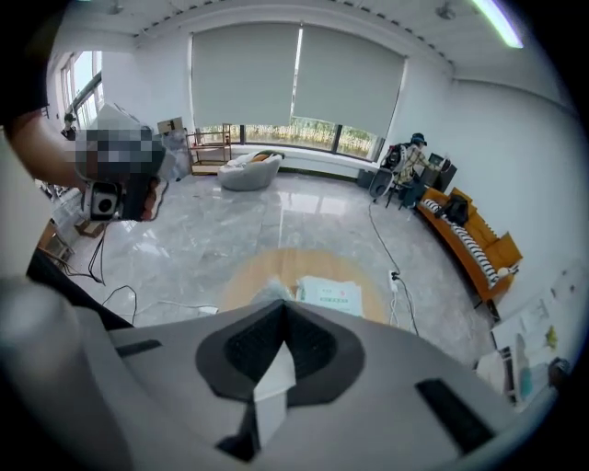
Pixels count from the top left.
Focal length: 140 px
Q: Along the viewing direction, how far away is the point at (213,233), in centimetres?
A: 120.2
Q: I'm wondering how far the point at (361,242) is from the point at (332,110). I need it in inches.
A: 84.9
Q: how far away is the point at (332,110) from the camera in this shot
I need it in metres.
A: 1.761
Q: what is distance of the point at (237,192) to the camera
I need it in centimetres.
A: 174.5
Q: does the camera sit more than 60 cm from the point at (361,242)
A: yes
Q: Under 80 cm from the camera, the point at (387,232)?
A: no
